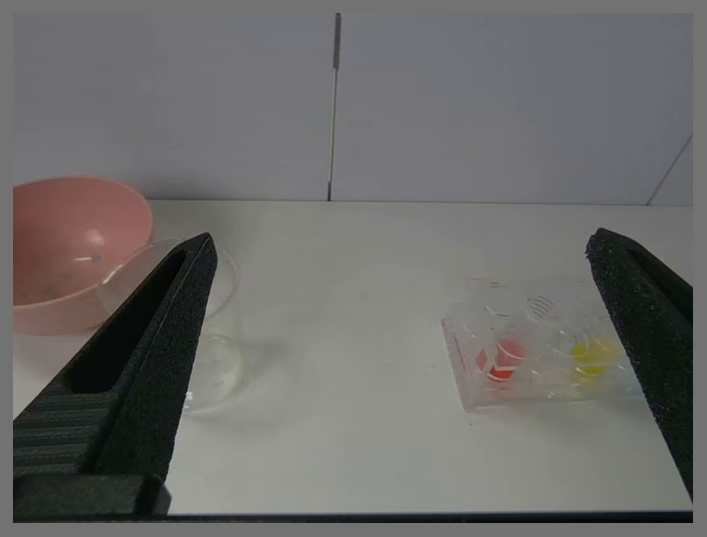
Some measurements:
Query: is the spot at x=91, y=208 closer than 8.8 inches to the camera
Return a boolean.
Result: False
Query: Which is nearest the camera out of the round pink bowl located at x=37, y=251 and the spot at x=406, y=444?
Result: spot at x=406, y=444
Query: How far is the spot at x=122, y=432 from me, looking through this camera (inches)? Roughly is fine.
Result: 3
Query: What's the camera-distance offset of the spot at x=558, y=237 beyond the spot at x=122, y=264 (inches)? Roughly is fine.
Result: 8
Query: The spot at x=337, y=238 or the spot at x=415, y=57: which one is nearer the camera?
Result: spot at x=415, y=57
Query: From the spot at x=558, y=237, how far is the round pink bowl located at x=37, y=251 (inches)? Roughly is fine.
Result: 20
